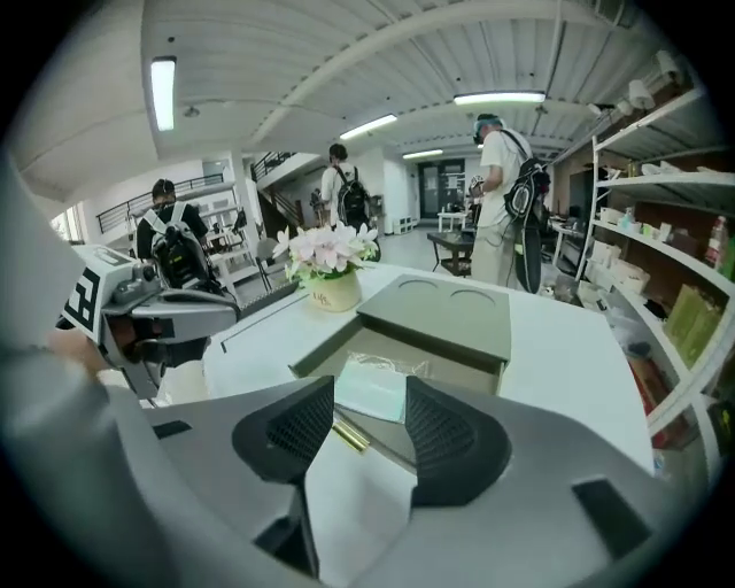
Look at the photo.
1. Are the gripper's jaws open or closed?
The gripper's jaws are open.
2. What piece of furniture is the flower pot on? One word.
Table
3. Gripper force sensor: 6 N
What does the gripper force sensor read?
6 N
4. Which is the far one, the container at 325,348 or the spot at pixel 507,360? Use a full sentence.
Given the container at 325,348 and the spot at pixel 507,360, the farther one from the lens is the container at 325,348.
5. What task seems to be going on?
Packing or unpacking a box
